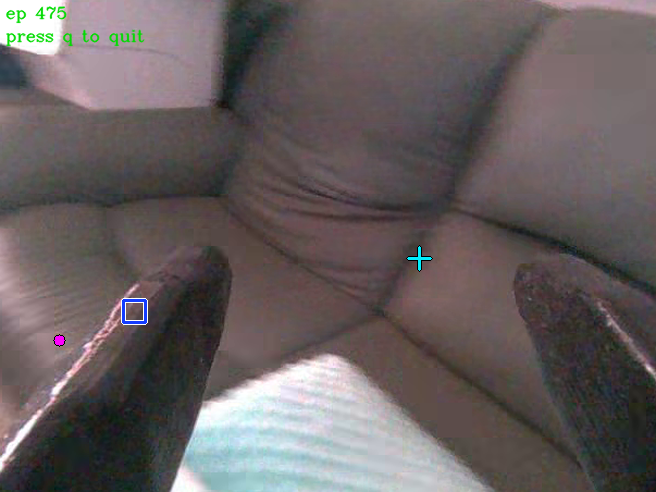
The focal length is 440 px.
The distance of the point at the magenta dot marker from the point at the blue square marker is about 64.9 centimetres.
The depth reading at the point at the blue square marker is 6.9 centimetres.
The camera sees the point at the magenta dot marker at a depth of 61.0 centimetres.
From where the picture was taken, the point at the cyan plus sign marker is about 82.1 centimetres away.
